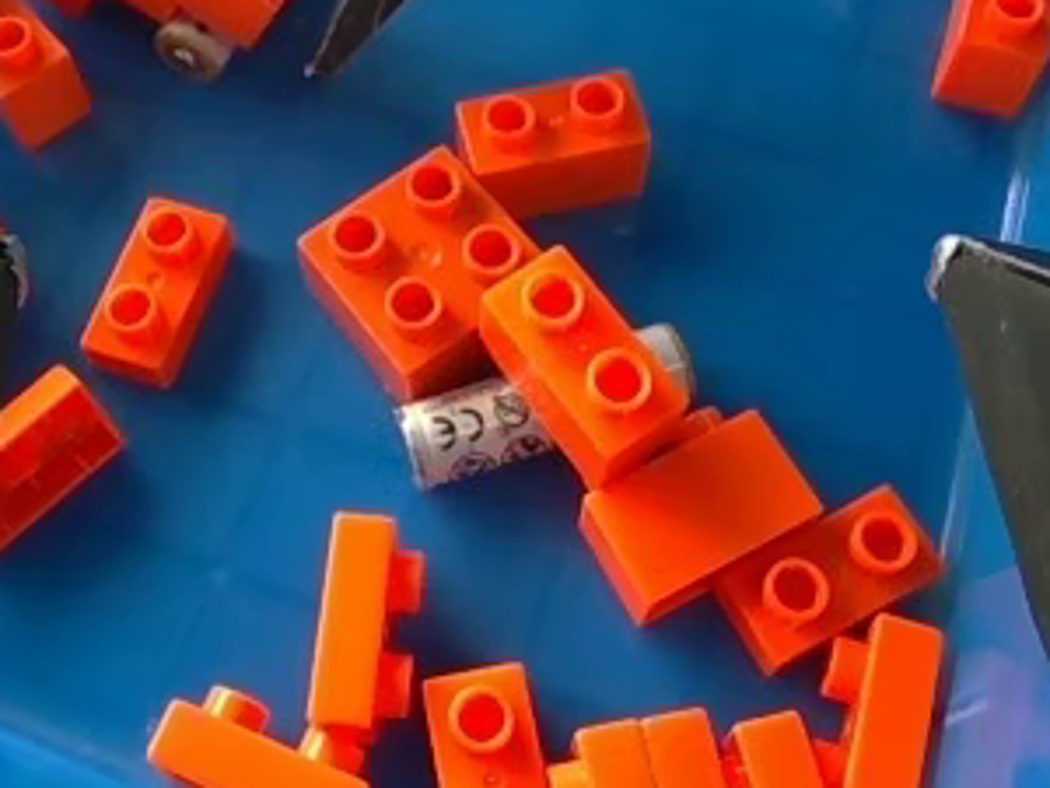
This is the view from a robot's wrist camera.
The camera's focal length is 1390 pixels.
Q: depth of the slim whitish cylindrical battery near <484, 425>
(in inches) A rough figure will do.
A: 8 inches
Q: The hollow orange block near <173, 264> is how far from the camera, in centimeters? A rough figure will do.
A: 22 centimeters
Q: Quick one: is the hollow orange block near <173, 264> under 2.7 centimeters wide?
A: yes
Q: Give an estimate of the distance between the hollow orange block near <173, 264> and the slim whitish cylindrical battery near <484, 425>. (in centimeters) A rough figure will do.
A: 6 centimeters
